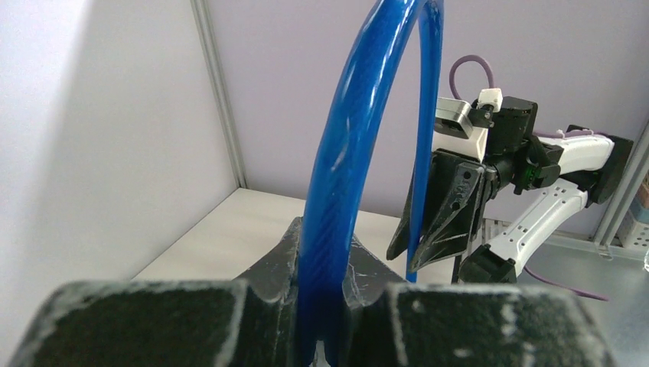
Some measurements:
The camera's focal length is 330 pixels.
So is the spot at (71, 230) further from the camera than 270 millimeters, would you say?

Yes

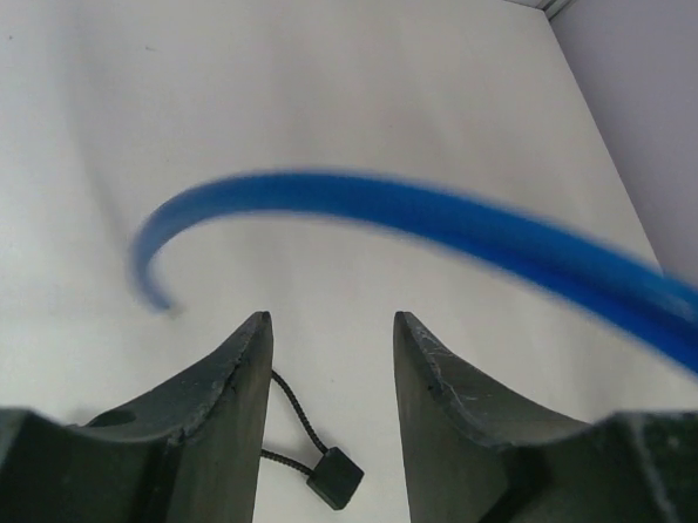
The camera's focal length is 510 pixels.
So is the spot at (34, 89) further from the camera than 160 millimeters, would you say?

Yes

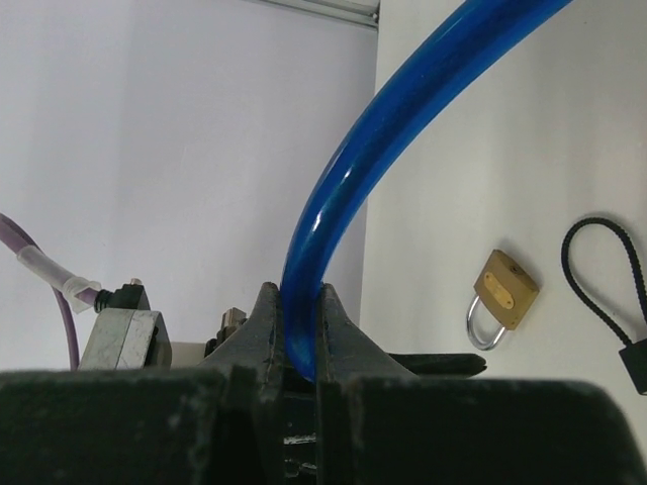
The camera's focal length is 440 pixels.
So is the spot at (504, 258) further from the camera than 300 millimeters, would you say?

Yes

